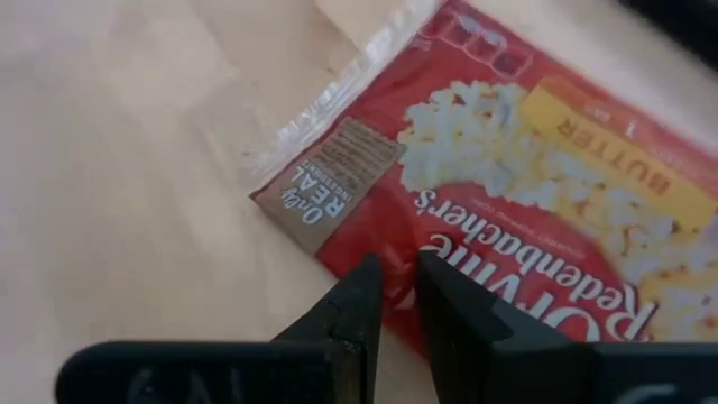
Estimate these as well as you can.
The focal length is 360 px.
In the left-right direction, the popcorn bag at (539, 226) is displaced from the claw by 1.7 in right.
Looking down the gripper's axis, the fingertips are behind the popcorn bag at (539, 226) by 0.2 in.
